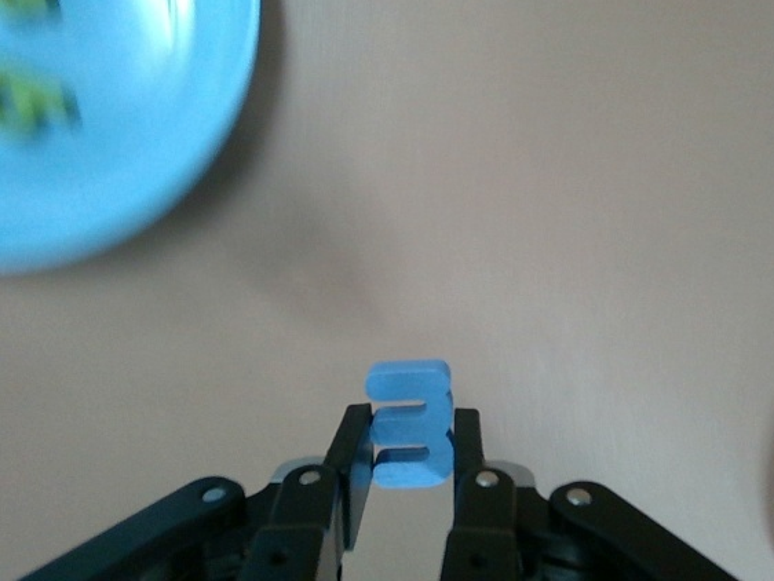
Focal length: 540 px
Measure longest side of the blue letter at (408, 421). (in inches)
It measures roughly 1.4 inches.
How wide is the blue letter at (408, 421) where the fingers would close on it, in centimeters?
roughly 2.4 centimeters
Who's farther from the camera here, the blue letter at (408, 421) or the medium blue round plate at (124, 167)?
The medium blue round plate is farther.
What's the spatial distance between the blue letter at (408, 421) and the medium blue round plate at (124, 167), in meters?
Estimated: 0.150 meters.
